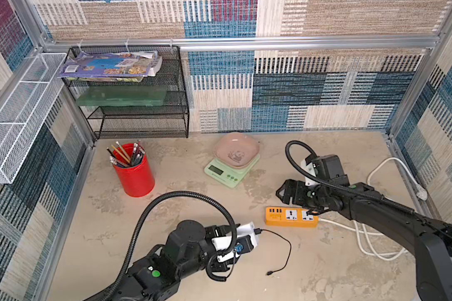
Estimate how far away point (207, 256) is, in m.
0.66
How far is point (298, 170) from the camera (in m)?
0.71
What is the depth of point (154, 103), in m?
0.95
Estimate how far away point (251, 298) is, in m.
0.84
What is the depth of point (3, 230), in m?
0.79
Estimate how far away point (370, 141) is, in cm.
121.1
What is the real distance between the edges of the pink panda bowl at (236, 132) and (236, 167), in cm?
13.5
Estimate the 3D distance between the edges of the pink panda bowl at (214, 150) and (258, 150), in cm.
15.7
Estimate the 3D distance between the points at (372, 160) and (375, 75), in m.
0.30
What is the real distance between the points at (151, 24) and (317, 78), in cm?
57.0
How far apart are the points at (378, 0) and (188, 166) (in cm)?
78.1
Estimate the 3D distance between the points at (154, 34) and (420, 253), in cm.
87.4
